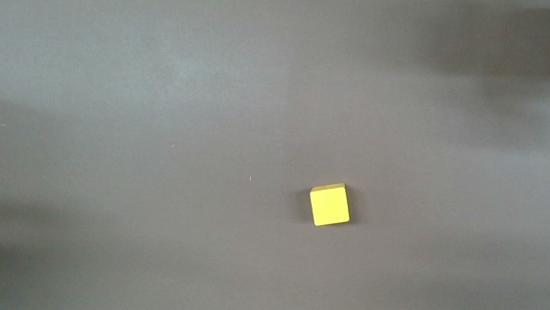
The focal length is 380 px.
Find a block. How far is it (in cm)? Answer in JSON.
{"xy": [329, 205], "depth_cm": 53.2}
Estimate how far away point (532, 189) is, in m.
0.56
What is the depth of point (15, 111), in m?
0.59
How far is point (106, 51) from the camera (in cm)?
57.2
